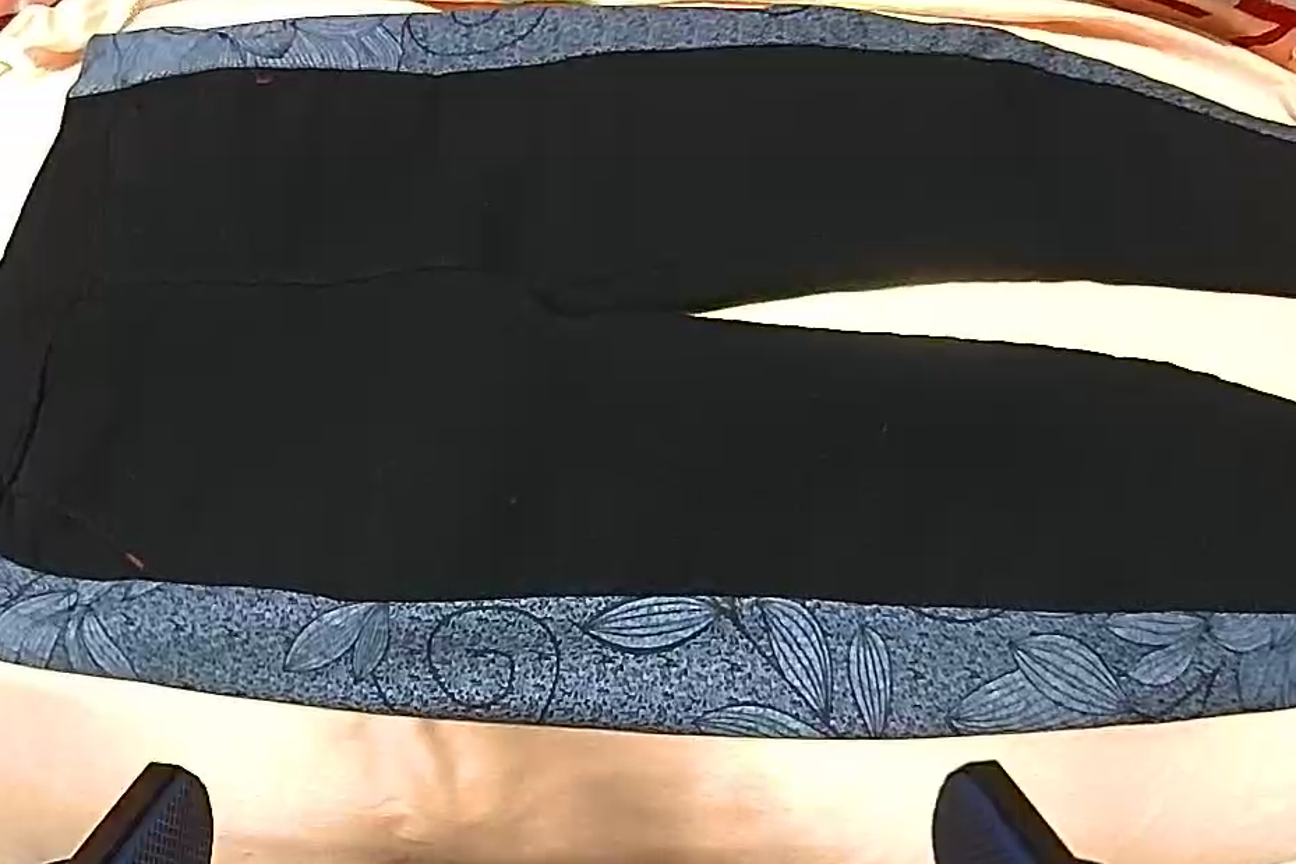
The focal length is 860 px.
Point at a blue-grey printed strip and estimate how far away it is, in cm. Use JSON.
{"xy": [571, 660], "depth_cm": 32.5}
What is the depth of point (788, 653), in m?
0.32
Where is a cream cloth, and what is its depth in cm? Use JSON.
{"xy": [384, 818], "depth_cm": 35.6}
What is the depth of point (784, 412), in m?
0.34
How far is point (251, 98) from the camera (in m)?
0.40
